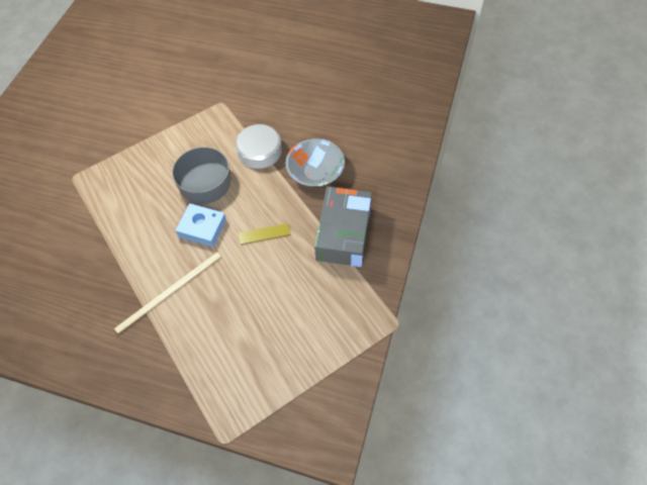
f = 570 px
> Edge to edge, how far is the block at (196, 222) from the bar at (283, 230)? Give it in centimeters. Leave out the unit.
3.2
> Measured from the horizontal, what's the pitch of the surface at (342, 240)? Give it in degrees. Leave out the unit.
0
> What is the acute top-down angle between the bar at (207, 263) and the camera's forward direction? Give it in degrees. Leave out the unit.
51
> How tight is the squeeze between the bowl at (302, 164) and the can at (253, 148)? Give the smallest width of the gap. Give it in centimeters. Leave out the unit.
2.1
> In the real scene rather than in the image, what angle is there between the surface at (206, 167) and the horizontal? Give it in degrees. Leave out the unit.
1
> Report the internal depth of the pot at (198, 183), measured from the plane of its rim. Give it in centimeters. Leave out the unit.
3.8
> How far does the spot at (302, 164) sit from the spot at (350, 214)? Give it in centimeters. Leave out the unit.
17.1
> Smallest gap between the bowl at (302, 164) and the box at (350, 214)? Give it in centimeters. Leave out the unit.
2.0
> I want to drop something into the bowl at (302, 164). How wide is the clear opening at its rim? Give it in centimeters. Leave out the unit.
10.1
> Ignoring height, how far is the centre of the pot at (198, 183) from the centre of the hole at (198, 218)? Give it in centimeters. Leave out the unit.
9.3
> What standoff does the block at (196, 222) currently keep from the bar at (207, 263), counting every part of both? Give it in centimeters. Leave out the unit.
1.6
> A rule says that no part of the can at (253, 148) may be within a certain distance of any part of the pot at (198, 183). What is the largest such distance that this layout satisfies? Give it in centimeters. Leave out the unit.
2.7
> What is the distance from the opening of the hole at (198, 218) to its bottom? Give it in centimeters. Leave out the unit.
1.3
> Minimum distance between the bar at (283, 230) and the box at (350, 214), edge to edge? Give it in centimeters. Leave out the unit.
5.3
